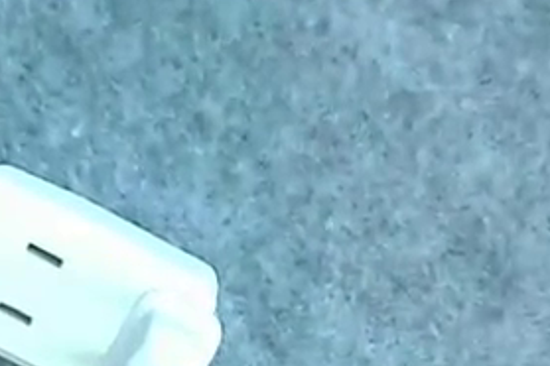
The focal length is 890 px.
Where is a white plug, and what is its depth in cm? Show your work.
Pixel: (32, 272)
Edge pixels: (11, 358), (92, 203)
Size in pixels = √((92 − 11)² + (358 − 203)²) = 175 px
Physical size ≈ 3.1 cm
Distance from the camera = focal length × physical size / size in pixels = 890 × 3.1 / 175 = 15.8 cm
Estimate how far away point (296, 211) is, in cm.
16.6
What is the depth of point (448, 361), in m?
0.172
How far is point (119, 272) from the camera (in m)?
0.152
